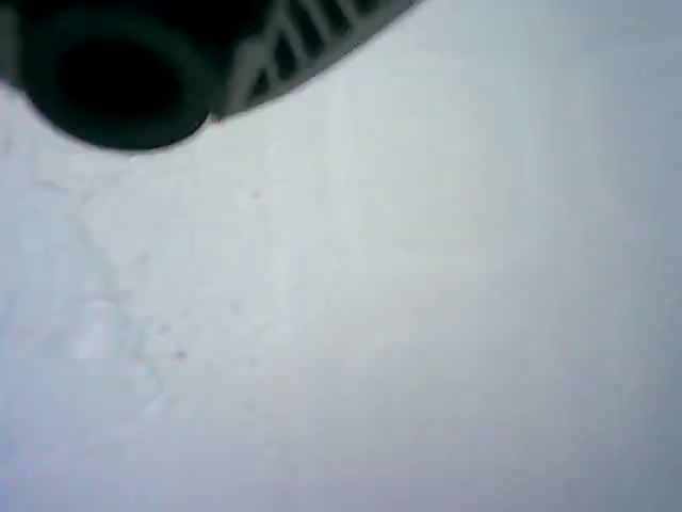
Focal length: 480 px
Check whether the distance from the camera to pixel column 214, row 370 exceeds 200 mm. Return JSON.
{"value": true}
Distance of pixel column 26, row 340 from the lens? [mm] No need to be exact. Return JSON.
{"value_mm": 270}
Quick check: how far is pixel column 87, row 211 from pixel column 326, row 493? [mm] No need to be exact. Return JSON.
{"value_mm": 208}
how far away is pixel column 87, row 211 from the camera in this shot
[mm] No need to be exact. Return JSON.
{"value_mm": 262}
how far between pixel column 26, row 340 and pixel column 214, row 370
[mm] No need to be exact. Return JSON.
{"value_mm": 107}
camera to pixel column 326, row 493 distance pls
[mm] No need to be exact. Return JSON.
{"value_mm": 282}
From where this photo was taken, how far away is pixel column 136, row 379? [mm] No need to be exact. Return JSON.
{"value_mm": 274}
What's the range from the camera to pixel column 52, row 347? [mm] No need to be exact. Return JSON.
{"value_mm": 271}
